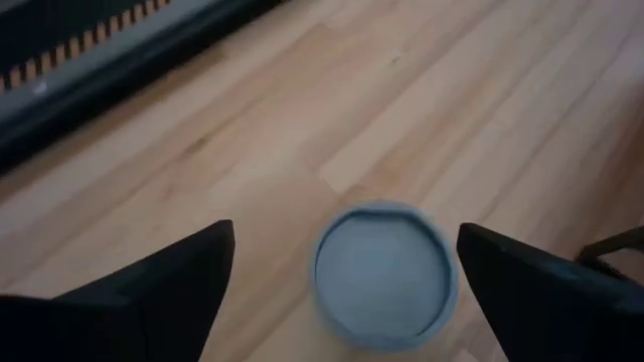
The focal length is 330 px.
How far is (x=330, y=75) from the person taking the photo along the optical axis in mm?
234

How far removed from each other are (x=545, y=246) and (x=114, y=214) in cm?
24.2

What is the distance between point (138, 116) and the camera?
0.214 metres

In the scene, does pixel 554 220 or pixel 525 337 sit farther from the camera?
pixel 554 220

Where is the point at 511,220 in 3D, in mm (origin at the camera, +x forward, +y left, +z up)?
(185, -107, -21)

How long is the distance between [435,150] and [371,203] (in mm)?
57

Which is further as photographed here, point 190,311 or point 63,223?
point 63,223

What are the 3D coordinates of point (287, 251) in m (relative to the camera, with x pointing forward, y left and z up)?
(0.174, 0.020, -0.036)

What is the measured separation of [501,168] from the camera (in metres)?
0.201

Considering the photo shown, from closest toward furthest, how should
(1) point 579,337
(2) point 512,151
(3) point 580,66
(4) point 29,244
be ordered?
(1) point 579,337
(4) point 29,244
(2) point 512,151
(3) point 580,66

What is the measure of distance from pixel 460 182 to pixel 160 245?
0.175m

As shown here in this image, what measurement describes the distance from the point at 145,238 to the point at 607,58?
0.349m

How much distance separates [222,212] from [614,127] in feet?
0.856

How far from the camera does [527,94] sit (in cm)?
23.1

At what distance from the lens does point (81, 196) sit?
0.186 metres

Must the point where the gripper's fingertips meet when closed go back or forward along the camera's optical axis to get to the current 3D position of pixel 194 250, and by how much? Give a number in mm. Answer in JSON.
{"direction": "back", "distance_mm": 30}

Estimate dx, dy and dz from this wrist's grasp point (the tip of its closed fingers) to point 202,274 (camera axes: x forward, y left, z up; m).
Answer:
(-0.028, 0.041, -0.003)

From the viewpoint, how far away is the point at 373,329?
132 millimetres

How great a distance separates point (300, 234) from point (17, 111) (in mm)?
182

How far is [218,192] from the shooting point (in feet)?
0.622

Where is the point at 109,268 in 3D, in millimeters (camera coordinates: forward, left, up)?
(168, 112, -44)

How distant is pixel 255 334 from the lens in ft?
0.511

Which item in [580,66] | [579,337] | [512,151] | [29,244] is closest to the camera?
[579,337]

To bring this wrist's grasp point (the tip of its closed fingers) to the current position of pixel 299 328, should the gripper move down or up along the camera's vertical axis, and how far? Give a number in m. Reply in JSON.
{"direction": "down", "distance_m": 0.051}

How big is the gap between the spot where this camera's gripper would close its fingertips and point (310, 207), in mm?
79

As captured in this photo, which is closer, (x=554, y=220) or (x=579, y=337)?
(x=579, y=337)

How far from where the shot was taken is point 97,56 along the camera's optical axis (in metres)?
0.215
